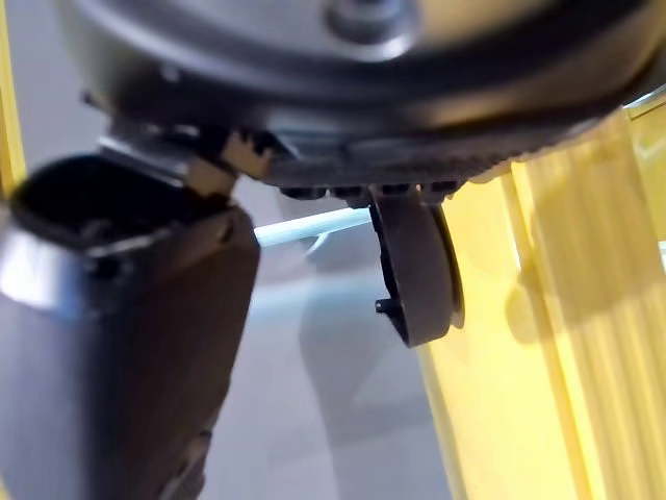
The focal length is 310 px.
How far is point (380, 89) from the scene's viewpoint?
1.82 inches

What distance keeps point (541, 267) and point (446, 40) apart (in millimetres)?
95

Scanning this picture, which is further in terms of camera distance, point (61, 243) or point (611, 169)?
point (611, 169)

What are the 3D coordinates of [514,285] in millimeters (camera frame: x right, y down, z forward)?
(72, 12, 132)

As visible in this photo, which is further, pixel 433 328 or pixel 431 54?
pixel 433 328

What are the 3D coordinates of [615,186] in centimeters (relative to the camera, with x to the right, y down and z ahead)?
(8.8, -2.3, 10.0)

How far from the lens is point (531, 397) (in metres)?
0.133

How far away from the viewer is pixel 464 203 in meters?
0.158

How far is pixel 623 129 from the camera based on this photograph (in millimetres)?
98

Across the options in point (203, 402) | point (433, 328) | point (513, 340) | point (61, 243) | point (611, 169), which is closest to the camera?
point (61, 243)

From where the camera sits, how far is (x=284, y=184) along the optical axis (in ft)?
0.244

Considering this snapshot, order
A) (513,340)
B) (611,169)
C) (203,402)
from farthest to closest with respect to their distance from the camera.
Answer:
(513,340) > (611,169) > (203,402)

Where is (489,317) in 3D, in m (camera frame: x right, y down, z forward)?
(0.074, 0.030, 0.158)

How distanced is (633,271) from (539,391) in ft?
0.191

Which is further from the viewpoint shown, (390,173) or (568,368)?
(568,368)

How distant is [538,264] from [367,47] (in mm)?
102

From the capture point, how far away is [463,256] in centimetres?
17.1

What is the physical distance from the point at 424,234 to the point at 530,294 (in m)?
0.076

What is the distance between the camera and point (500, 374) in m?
0.160

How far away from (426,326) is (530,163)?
0.123m

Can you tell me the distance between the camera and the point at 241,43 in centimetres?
4.2

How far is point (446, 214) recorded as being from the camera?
182mm

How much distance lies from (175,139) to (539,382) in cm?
14.9
